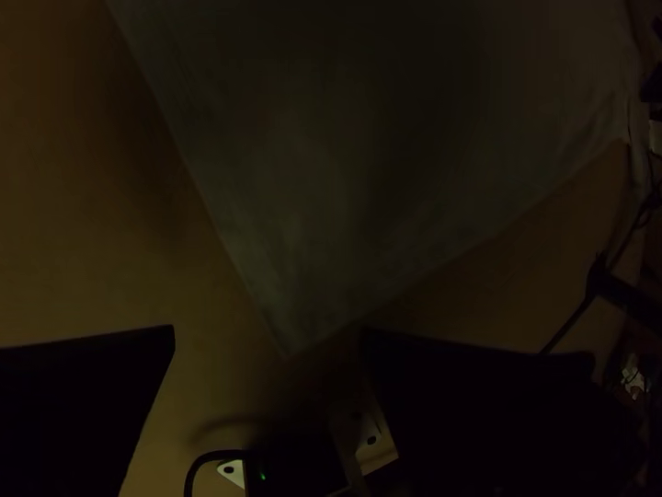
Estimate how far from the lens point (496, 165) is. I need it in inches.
6.6 in
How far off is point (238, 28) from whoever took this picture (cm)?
10.7 cm
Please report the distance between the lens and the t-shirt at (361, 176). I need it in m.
0.143 m
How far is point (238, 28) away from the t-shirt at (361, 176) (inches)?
3.4 in
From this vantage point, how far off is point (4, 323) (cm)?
10.2 cm
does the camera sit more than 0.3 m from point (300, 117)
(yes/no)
no
